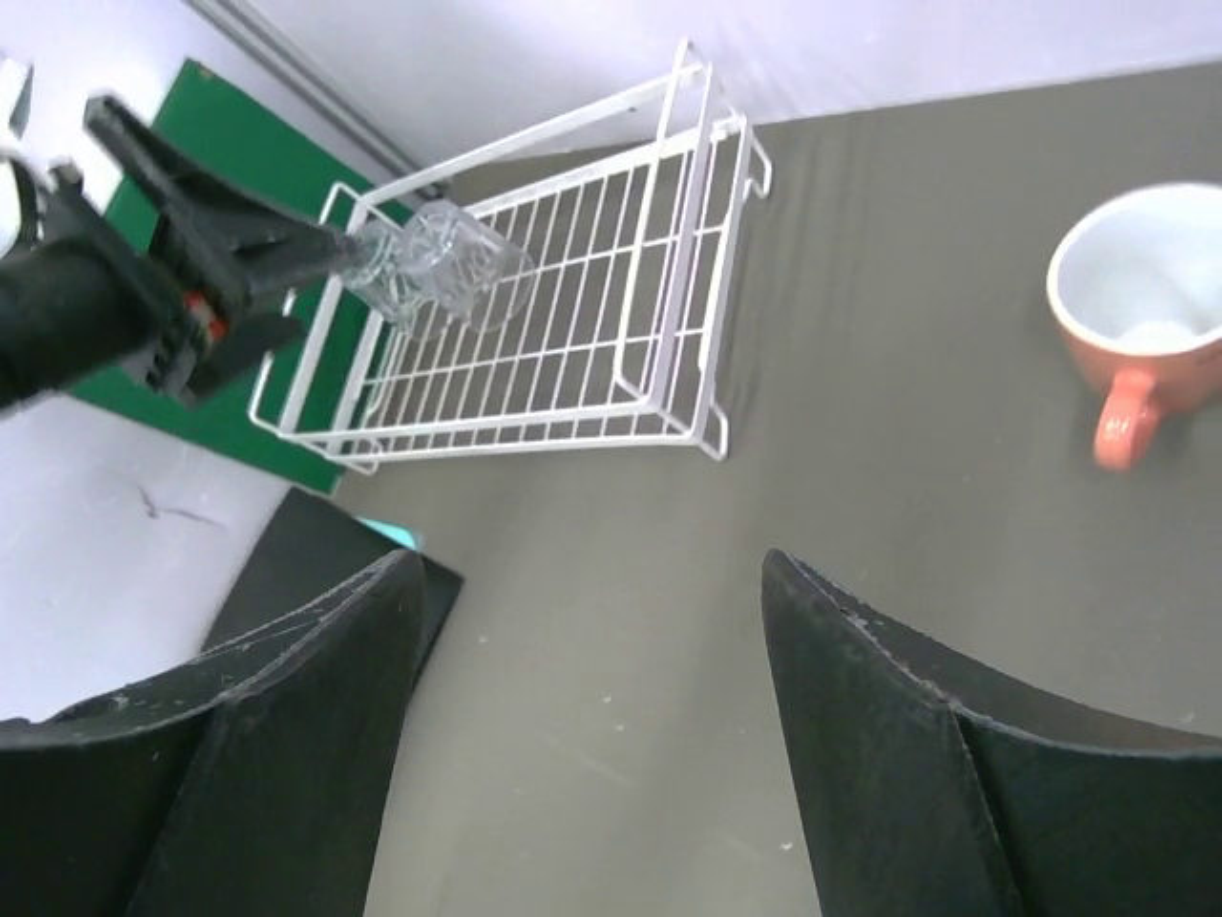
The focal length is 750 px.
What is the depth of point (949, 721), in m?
0.07
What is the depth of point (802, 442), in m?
0.49
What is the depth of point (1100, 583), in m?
0.37
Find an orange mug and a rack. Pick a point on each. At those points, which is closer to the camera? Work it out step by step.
Orange mug: pixel (1135, 272), depth ≈ 35.8 cm
Rack: pixel (468, 402), depth ≈ 69.5 cm
Compare the depths: 35.8 < 69.5
Closer: orange mug
